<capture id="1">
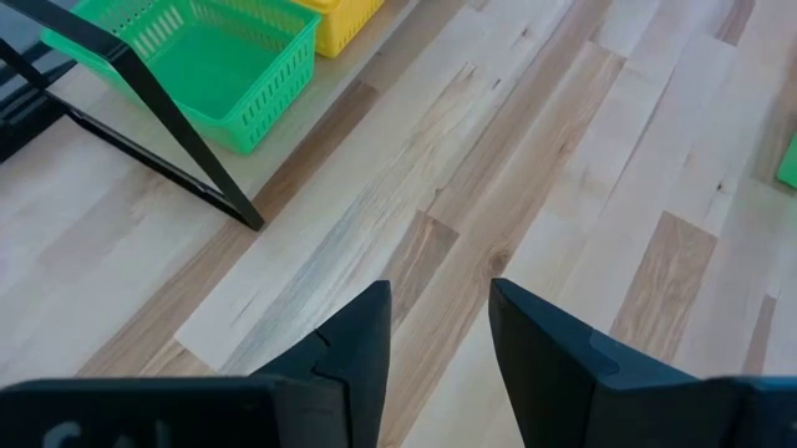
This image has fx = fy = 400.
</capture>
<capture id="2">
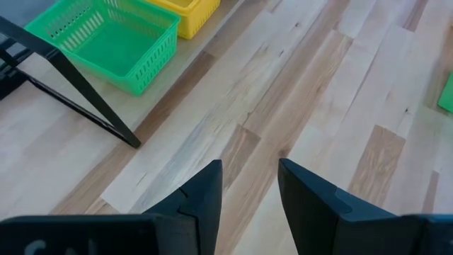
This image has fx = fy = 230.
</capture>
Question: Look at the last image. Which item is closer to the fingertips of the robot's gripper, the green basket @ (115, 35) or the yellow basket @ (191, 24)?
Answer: yellow basket

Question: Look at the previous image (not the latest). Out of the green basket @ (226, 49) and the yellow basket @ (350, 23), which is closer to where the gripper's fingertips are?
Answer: yellow basket

